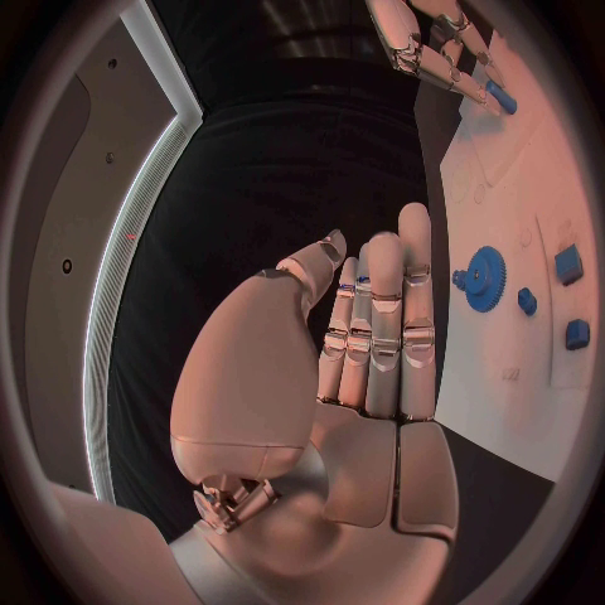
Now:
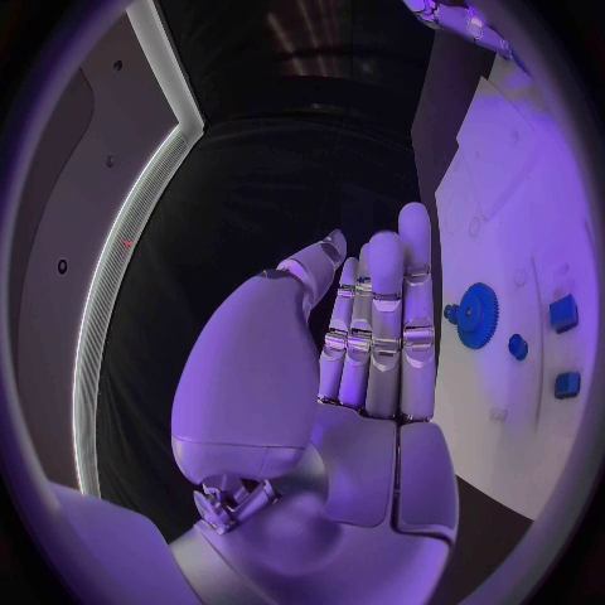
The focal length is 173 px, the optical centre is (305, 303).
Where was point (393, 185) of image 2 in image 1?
[397, 163]
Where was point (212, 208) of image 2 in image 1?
[215, 195]
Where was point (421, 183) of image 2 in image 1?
[425, 157]
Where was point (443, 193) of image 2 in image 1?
[447, 165]
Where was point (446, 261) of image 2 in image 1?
[453, 230]
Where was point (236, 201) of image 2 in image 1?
[239, 185]
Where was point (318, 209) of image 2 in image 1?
[322, 189]
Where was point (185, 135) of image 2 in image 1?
[184, 125]
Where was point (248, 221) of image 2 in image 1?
[253, 204]
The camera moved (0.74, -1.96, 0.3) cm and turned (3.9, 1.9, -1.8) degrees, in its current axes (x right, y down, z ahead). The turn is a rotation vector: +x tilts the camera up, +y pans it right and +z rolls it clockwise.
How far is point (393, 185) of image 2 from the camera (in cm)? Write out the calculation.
Same point in image 1: (397, 163)
Lens distortion: too large to triangulate
Estimated depth ≈ 72.2 cm
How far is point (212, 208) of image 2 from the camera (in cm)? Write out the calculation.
Same point in image 1: (215, 195)
Lens distortion: too large to triangulate
Estimated depth ≈ 86.3 cm
